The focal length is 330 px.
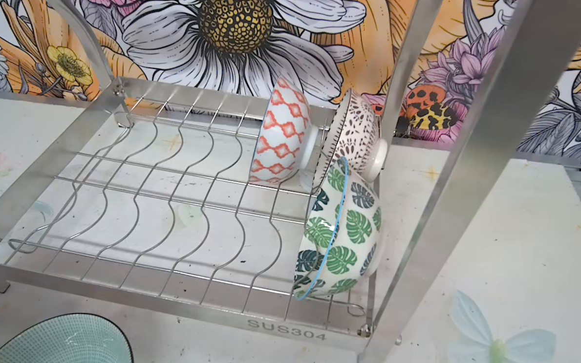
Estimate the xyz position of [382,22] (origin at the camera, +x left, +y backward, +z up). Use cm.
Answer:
(-11.9, -44.6, 18.6)

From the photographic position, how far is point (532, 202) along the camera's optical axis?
1.405ft

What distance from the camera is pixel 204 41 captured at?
1.645 ft

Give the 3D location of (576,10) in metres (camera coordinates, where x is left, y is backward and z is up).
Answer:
(-0.080, -0.095, 0.044)

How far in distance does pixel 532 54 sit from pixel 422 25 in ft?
0.744

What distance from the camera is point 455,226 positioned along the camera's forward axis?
15.4 cm

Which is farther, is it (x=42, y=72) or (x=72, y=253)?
(x=42, y=72)

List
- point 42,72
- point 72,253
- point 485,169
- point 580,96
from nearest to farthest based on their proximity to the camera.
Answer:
1. point 485,169
2. point 72,253
3. point 580,96
4. point 42,72

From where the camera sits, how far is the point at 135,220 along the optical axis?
401 millimetres

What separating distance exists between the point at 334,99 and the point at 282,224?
0.225 meters

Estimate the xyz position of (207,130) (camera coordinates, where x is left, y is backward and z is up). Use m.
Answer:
(0.121, -0.504, 0.066)

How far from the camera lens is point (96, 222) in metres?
0.398

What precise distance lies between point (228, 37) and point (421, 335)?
17.10 inches

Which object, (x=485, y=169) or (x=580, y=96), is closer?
(x=485, y=169)

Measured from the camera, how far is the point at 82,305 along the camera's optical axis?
0.328m

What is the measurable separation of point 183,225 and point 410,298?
11.17 inches

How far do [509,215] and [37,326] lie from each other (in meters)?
0.513

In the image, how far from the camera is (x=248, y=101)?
1.525 feet

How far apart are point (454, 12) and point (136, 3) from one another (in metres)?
0.412

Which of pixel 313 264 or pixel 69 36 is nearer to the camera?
pixel 313 264

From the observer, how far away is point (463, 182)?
138mm

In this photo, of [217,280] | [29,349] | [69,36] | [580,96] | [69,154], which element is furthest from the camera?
[69,36]

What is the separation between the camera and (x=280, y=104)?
336 millimetres
